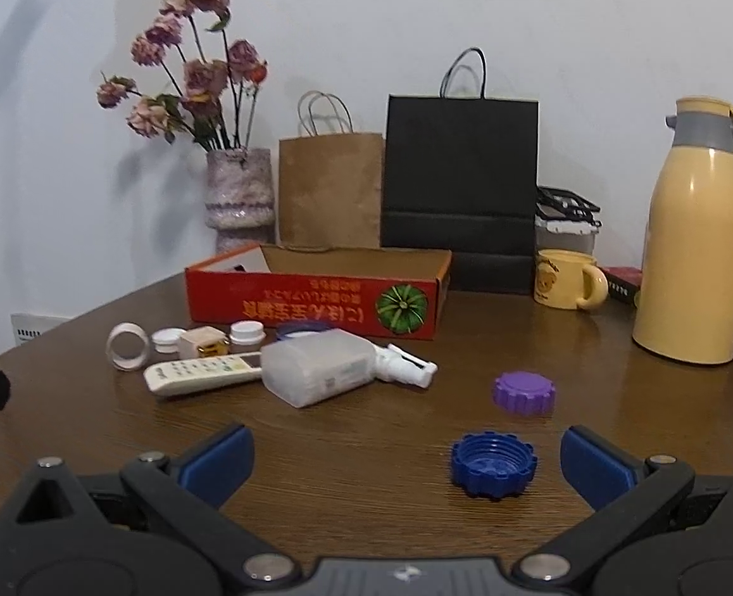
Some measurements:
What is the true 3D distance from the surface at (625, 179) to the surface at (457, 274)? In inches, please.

approx 15.3in

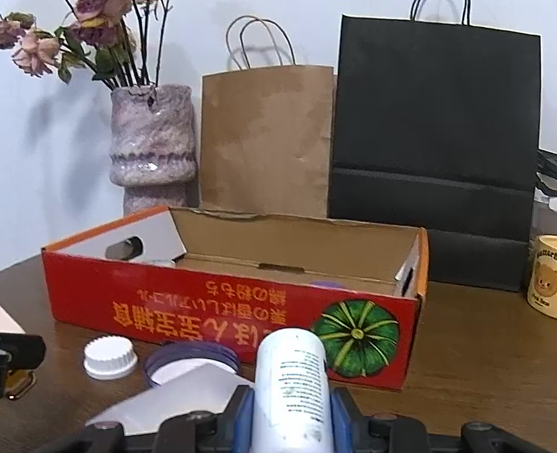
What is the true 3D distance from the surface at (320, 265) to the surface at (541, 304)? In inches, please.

approx 10.4in

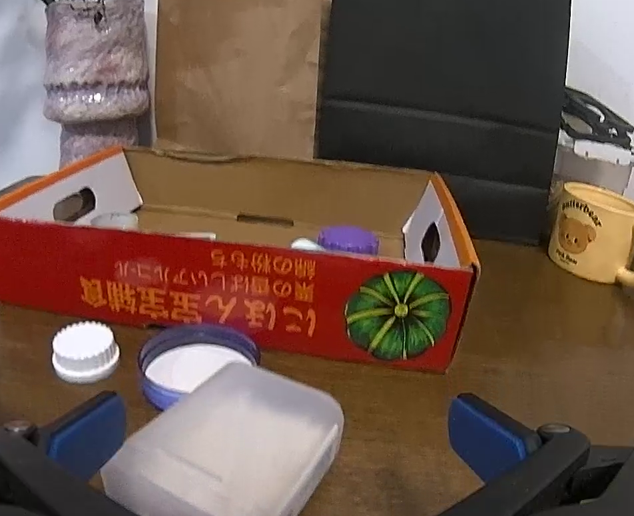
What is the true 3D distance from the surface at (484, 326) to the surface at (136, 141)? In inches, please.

approx 18.3in

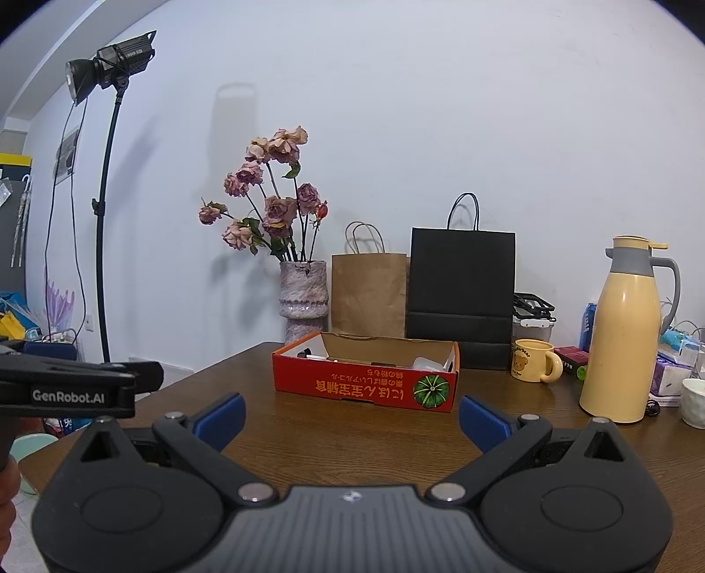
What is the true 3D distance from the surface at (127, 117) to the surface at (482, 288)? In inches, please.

approx 65.9in

